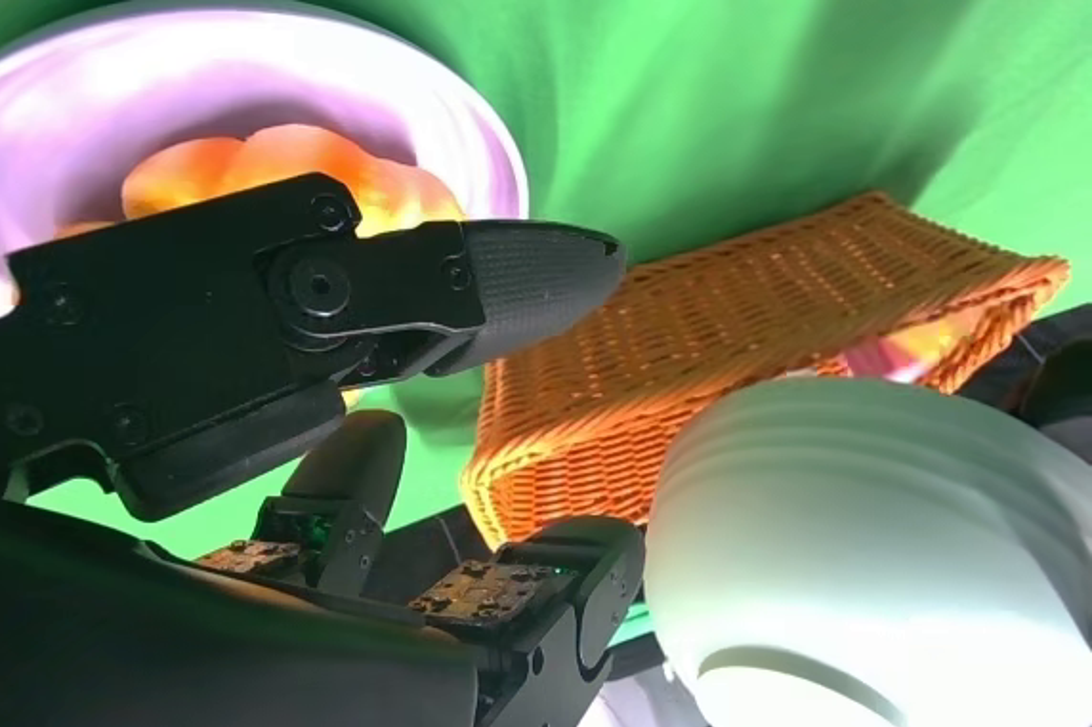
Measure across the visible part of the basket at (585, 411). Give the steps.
Actual size: about 25.1 cm
Edges: (464, 469), (990, 246)
Size in the image = sqrt((990 - 464)^2 + (469 - 246)^2) = 571 px
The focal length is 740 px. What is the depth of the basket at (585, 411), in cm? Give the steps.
Distance from the camera = focal length * actual size / size in the image = 740 * 25.1 / 571 = 32.5 cm
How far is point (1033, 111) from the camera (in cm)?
35.6
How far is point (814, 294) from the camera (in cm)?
32.3
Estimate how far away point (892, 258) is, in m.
0.330
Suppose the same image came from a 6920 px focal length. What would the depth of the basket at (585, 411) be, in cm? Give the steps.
Distance from the camera = focal length * actual size / size in the image = 6920 * 25.1 / 571 = 304.2 cm
